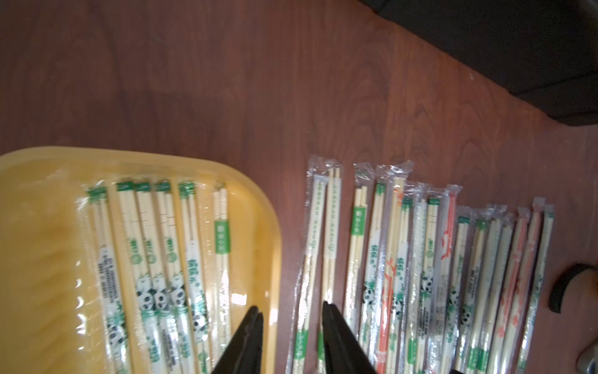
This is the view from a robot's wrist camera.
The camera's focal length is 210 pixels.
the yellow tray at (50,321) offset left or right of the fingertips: 17.9 cm left.
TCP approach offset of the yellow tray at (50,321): 3.3 cm.
